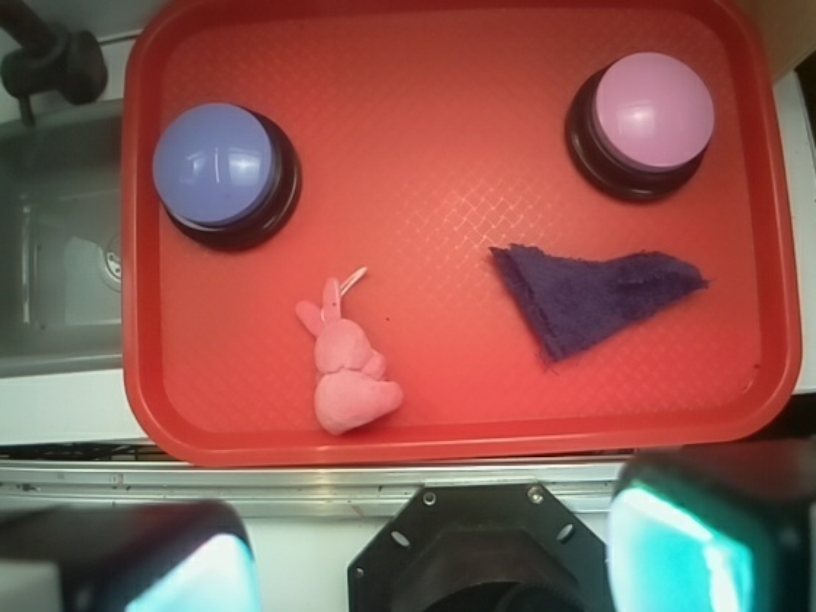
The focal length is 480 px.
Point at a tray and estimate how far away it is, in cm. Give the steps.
Pixel: (422, 116)
Opposite edges: (123, 232), (790, 232)
Size in pixels = 790 - 123 = 667 px
True size ~ 41.2 cm
Depth = focal length * true size / size in pixels = 480 * 41.2 / 667 = 29.6 cm
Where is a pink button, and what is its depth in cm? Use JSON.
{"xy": [656, 116], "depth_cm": 26.5}
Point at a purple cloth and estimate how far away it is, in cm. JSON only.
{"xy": [577, 303], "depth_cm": 28.5}
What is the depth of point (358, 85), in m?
0.30
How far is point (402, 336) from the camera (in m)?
0.29
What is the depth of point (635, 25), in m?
0.30
